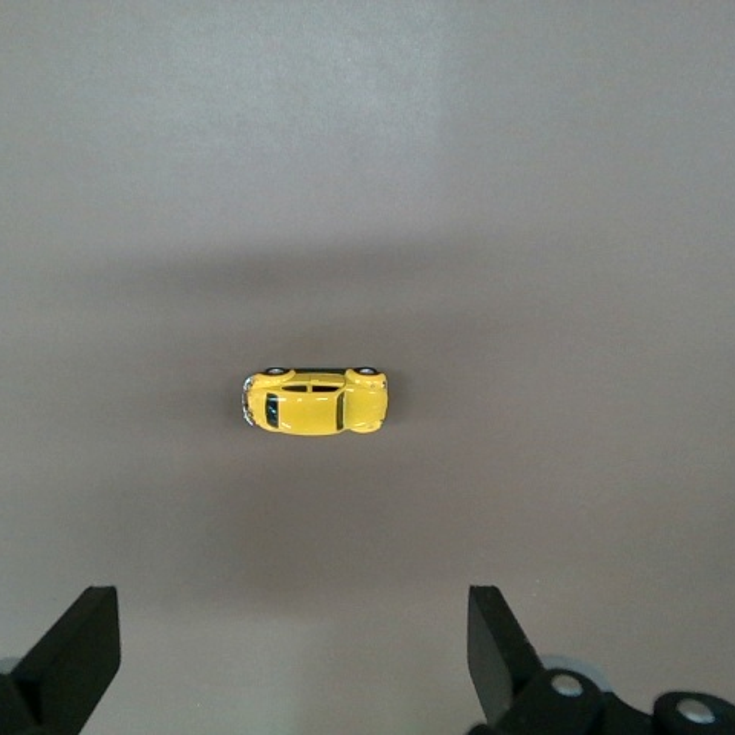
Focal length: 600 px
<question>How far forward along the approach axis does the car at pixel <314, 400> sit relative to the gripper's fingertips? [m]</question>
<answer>0.26m</answer>
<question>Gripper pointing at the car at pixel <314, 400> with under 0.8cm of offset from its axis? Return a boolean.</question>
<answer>false</answer>
